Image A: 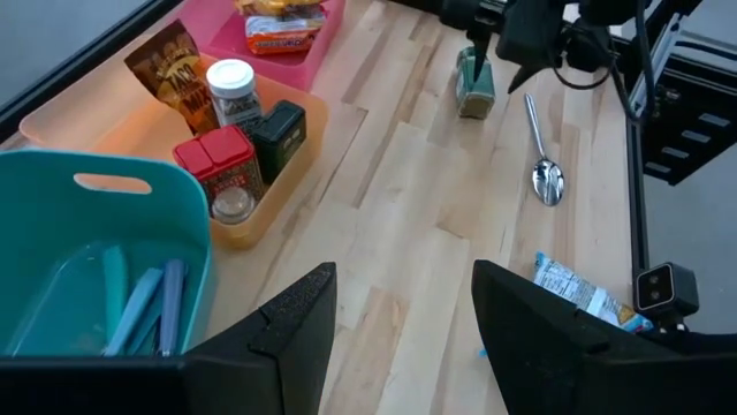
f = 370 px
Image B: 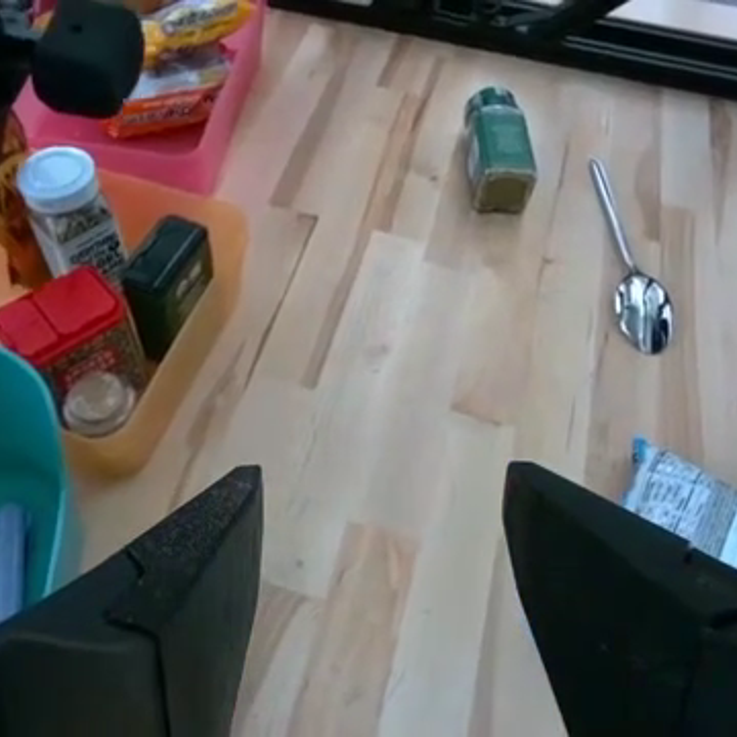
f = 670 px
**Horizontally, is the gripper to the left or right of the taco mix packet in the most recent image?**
Left.

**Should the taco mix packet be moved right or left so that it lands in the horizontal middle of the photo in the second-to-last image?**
Right.

